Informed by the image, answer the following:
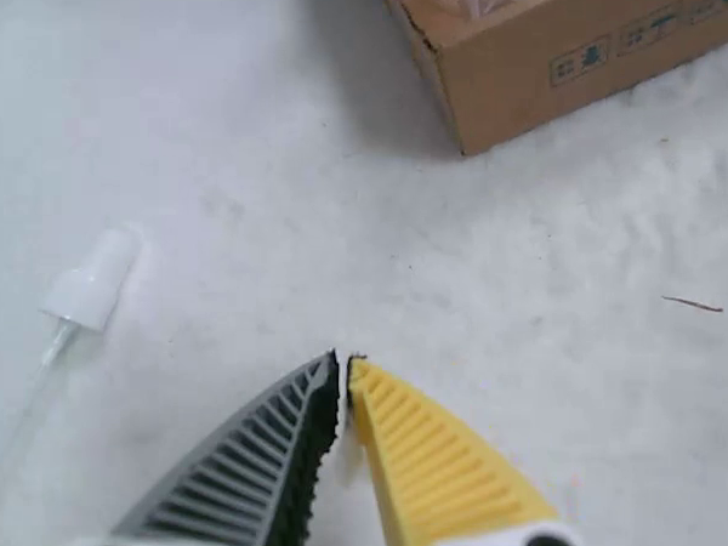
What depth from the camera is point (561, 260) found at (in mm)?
163

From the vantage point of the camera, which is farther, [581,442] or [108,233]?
[108,233]

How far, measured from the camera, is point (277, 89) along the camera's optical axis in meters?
0.228

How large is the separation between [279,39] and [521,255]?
14.6 cm

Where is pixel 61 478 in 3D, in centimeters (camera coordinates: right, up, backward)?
(-10.6, -7.2, -19.4)

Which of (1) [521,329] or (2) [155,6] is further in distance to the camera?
(2) [155,6]

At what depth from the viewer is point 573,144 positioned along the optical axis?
17.5 centimetres

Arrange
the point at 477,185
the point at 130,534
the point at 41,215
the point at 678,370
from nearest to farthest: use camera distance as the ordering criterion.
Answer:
the point at 130,534 < the point at 678,370 < the point at 477,185 < the point at 41,215

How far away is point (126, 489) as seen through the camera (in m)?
0.183

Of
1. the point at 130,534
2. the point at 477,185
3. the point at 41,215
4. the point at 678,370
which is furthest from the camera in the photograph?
the point at 41,215

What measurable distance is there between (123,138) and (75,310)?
0.293ft

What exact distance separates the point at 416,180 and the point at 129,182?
12.8 cm

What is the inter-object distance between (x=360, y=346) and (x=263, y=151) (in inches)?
3.65

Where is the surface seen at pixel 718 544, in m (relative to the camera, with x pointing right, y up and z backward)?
(0.083, -0.063, -0.125)

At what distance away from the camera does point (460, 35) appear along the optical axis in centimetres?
14.1

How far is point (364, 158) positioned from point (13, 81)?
0.223m

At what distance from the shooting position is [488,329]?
16.2 centimetres

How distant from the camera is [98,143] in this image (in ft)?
0.831

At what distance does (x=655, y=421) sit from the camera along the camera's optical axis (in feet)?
0.456

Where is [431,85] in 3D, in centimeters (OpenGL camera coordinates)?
(2.3, 6.3, -18.6)

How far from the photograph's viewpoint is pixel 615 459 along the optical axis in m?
0.139
